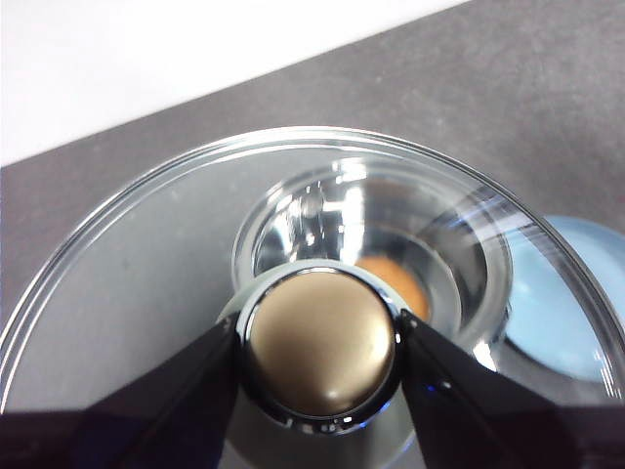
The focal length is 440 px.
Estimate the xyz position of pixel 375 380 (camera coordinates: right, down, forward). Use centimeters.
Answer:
(1.3, 3.3, 10.2)

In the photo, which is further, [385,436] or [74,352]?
[74,352]

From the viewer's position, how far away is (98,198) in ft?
2.104

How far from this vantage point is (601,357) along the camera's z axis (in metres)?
0.153

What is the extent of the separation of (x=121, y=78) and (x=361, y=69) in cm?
40.0

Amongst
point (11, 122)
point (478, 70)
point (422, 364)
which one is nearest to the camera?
point (422, 364)

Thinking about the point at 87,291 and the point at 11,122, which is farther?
the point at 11,122

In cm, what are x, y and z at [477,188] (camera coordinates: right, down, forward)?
(6.4, -1.9, 18.0)

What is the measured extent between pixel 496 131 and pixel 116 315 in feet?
2.055

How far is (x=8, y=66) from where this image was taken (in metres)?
0.594

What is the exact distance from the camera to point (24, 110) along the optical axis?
0.646m

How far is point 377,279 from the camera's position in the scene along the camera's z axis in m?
0.117

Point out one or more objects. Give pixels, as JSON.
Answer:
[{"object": "glass lid", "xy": [146, 293]}]

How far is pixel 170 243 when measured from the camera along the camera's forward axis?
0.185 m

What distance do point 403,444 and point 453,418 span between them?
4.3 cm

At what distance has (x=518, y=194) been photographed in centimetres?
59.3

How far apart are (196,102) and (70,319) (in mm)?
659

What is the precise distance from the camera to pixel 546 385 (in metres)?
0.437
